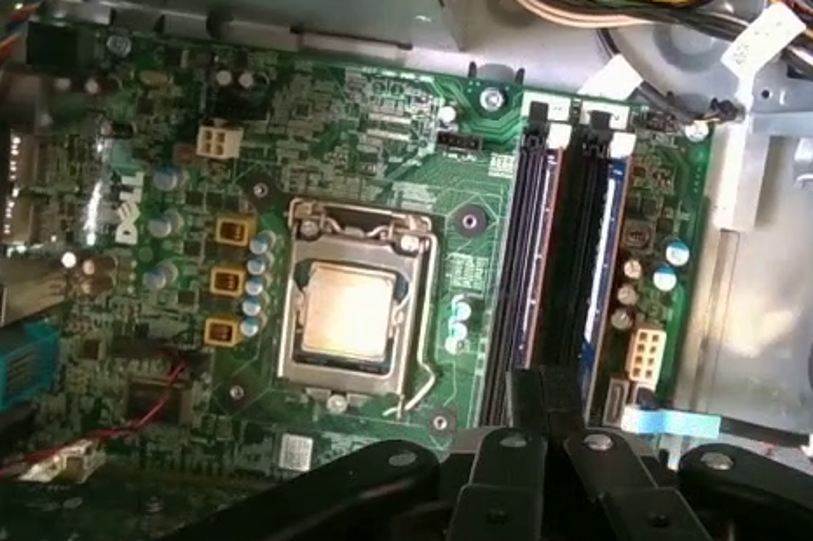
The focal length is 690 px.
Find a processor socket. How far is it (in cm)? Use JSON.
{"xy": [363, 259], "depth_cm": 24.3}
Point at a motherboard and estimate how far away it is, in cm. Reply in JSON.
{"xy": [285, 262], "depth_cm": 24.4}
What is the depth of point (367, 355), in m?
0.245
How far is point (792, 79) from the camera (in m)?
0.244
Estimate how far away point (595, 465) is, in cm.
11.3
